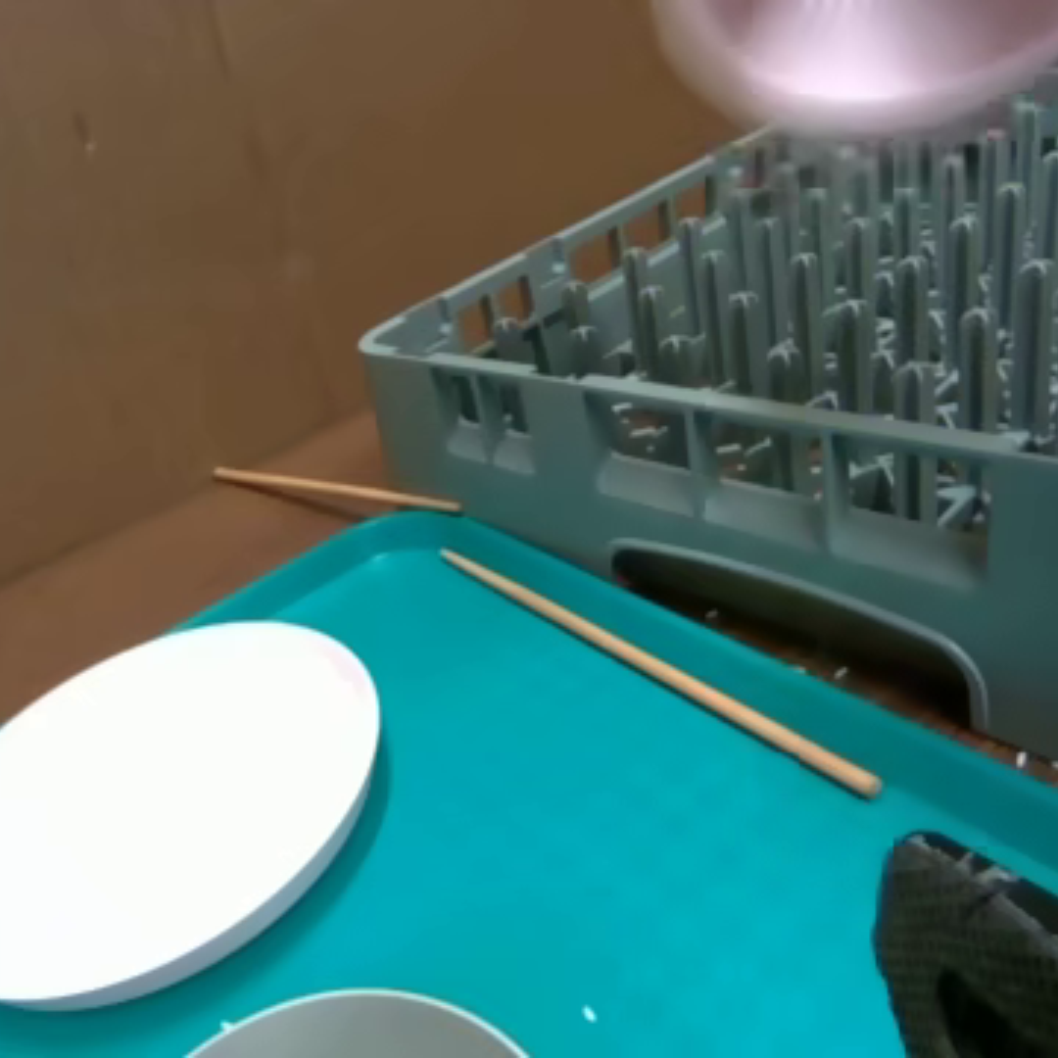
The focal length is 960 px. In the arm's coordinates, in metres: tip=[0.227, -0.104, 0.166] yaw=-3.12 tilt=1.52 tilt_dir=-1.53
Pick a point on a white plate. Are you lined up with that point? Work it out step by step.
White plate: pixel (145, 809)
Going straight down, the gripper lands: below the picture
Offset right in the picture ≈ -0.153 m
Offset up in the picture ≈ 0.201 m
Picture right, in the arm's axes = (cos(yaw), sin(yaw)) = (cos(-3.12), sin(-3.12)) = (-1.000, -0.022)
Picture up, in the arm's axes = (-sin(yaw), cos(yaw)) = (0.022, -1.000)
Move = offset right * picture right + offset up * picture up = -0.153 * (-1.000, -0.022) + 0.201 * (0.022, -1.000) = (0.157, -0.198) m
Target = tip + move = (0.227, -0.104) + (0.157, -0.198) = (0.384, -0.302) m
Distance to move = sqrt(0.157^2 + (-0.198)^2) = 0.253 m
Lined up (within 0.02 m)? 0.253 >= 0.02, so no
